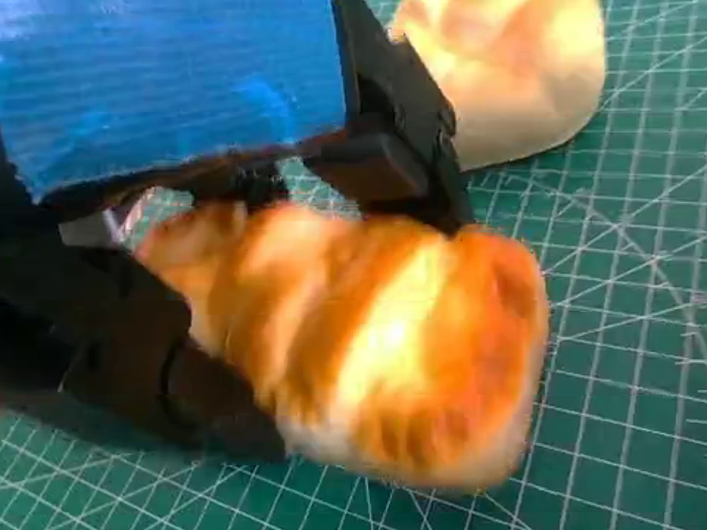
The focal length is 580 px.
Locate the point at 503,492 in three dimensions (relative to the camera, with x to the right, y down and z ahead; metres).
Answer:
(0.034, 0.051, 0.131)

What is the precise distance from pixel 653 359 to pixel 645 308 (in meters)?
0.014

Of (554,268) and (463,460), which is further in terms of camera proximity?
(554,268)

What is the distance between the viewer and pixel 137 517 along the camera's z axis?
15.7 centimetres

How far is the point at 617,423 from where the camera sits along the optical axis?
0.431ft

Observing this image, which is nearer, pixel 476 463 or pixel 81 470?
pixel 476 463

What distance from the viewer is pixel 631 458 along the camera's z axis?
0.414 feet

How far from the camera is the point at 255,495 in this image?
14.9 centimetres

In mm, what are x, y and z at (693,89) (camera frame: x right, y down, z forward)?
(107, -56, 181)

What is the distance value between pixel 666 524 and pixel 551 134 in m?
0.109

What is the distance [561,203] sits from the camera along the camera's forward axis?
0.172m

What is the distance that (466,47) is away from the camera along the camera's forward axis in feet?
0.555

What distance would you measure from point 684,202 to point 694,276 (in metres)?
0.025

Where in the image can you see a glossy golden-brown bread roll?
[374, 343]

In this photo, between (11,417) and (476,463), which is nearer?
(476,463)

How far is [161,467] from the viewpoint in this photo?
16.4 cm

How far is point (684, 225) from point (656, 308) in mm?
27

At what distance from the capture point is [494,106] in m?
0.167
